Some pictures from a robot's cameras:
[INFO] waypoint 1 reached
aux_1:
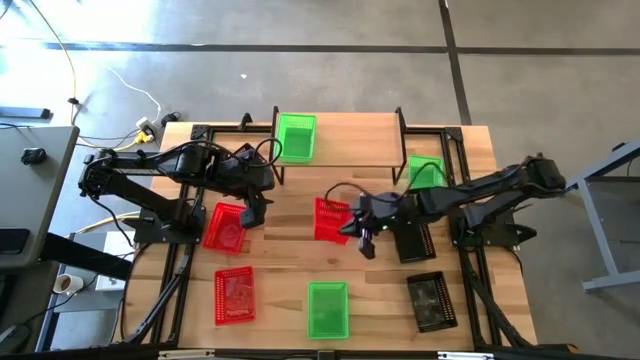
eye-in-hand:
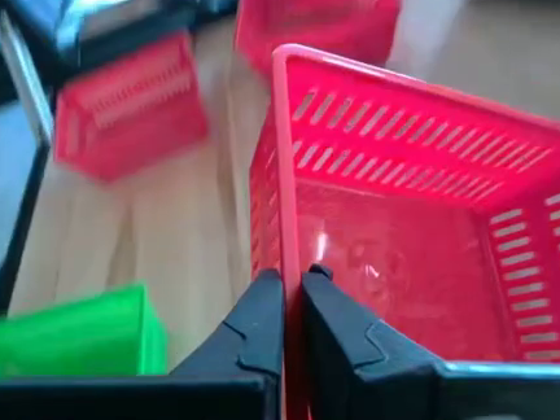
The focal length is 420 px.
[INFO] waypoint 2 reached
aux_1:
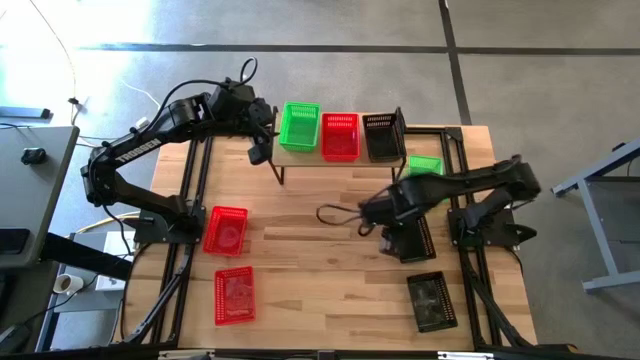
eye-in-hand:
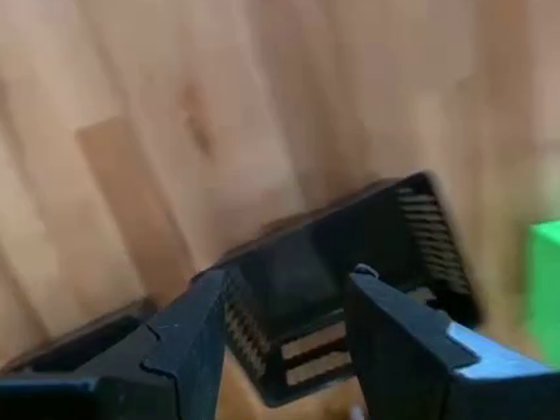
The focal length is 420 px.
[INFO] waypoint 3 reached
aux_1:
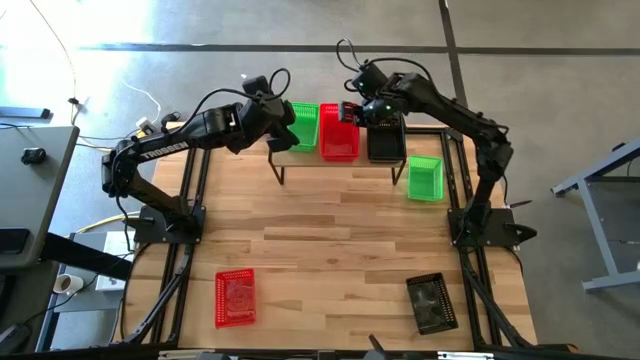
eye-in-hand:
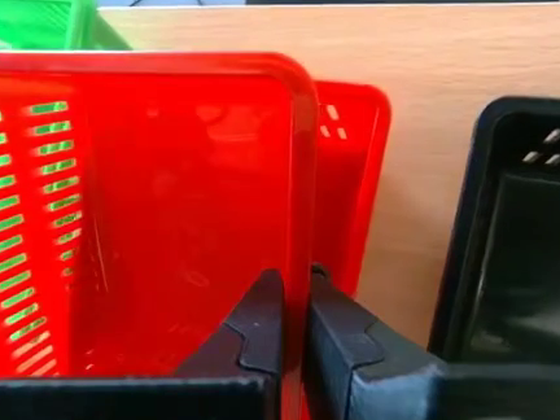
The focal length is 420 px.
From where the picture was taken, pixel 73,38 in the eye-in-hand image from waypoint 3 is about 16.6 cm away.
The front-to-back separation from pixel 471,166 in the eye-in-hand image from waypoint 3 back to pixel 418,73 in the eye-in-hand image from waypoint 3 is 6.7 cm.
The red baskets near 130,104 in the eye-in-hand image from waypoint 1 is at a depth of 45.6 cm.
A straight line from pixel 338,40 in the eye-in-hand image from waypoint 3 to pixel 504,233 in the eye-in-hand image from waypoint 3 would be 10.9 cm long.
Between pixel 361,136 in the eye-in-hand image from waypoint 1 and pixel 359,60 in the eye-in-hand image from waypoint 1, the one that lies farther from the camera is pixel 359,60 in the eye-in-hand image from waypoint 1.
